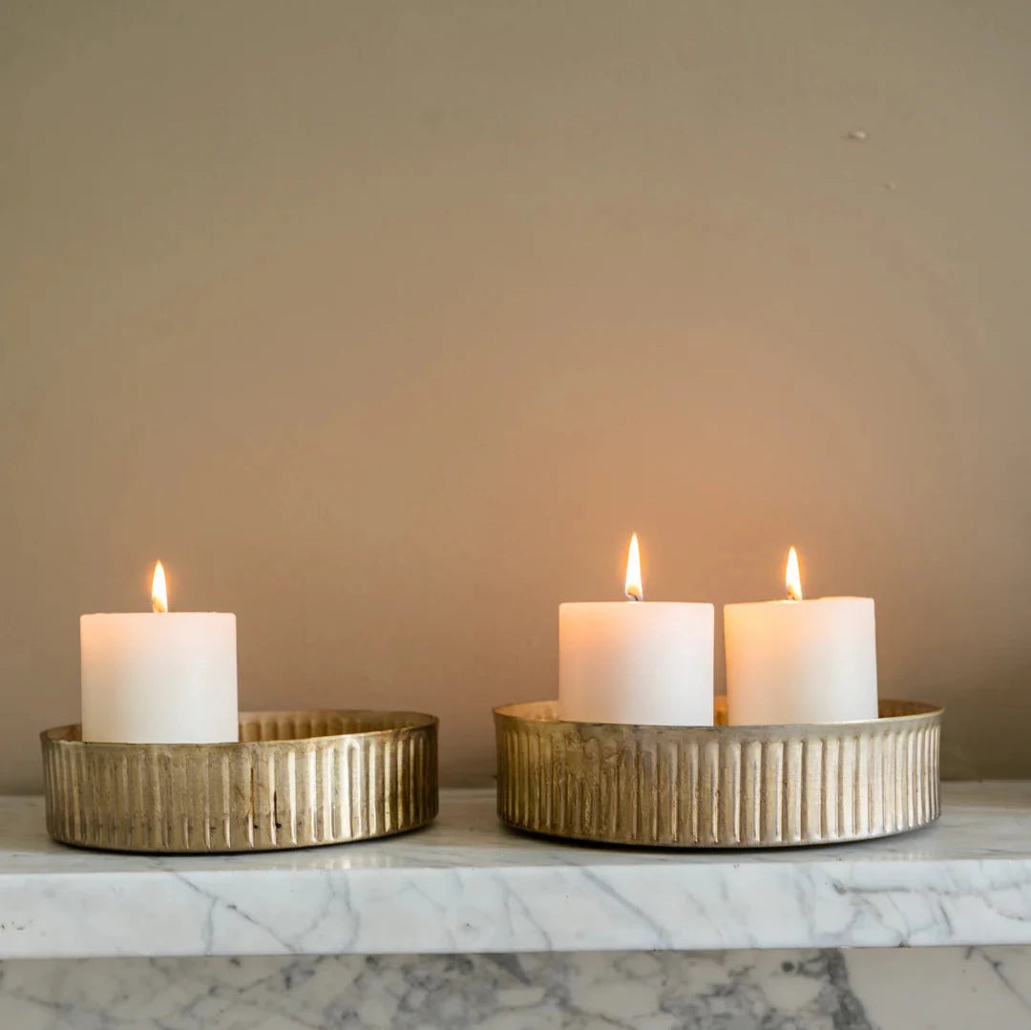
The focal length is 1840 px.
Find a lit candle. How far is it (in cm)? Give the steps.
Pixel: (635, 659)
Endpoints: (558, 646), (711, 671)
Apparent size = sqrt((711 - 558)^2 + (671 - 646)^2) = 155 px
True size: about 7.1 cm
Depth = focal length * true size / apparent size = 1840 * 7.1 / 155 = 84.3 cm
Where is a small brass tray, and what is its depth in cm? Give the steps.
Pixel: (720, 779)
Endpoints: (500, 779), (936, 779)
Apparent size = 936 - 500 = 436 px
True size: about 19.4 cm
Depth = focal length * true size / apparent size = 1840 * 19.4 / 436 = 81.9 cm
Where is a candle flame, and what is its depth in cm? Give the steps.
Pixel: (634, 571)
Endpoints: (634, 533), (635, 600)
Apparent size = sqrt((635 - 634)^2 + (600 - 533)^2) = 67 px
True size: about 3.2 cm
Depth = focal length * true size / apparent size = 1840 * 3.2 / 67 = 87.9 cm
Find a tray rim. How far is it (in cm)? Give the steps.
Pixel: (745, 729)
Endpoints: (494, 717), (939, 717)
Apparent size = 939 - 494 = 445 px
True size: about 20.6 cm
Depth = focal length * true size / apparent size = 1840 * 20.6 / 445 = 85.2 cm
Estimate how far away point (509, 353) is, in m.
0.991
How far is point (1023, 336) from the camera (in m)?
0.994
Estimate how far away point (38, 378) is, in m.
0.981
